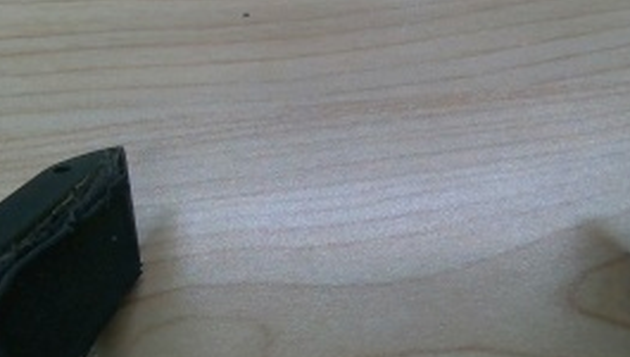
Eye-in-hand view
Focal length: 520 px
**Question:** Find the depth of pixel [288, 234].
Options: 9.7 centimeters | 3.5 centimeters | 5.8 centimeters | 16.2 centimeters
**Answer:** 9.7 centimeters

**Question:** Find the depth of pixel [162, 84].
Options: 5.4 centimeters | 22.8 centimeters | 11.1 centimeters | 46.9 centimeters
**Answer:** 11.1 centimeters

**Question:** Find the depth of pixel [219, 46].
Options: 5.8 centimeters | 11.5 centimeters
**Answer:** 11.5 centimeters

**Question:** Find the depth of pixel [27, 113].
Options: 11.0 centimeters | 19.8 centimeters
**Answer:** 11.0 centimeters

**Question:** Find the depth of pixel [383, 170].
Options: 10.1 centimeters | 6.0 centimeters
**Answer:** 10.1 centimeters

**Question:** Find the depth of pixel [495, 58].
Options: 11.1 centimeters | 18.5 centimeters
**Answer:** 11.1 centimeters

